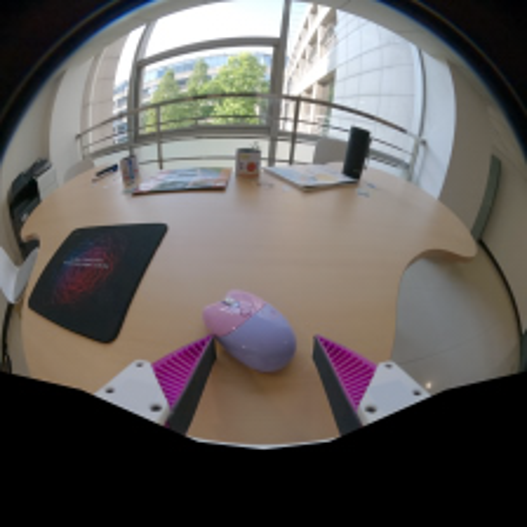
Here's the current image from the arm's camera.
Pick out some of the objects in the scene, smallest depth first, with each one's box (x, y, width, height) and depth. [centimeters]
pink and purple mouse: [202, 289, 94, 83]; 17.5 cm
white mug: [235, 148, 26, 31]; 51.7 cm
white mug: [120, 155, 19, 36]; 54.3 cm
colorful magazine: [132, 167, 99, 28]; 54.3 cm
colorful magazine: [266, 165, 92, 26]; 58.6 cm
black speaker: [343, 127, 29, 52]; 64.5 cm
white chair: [313, 136, 35, 29]; 128.9 cm

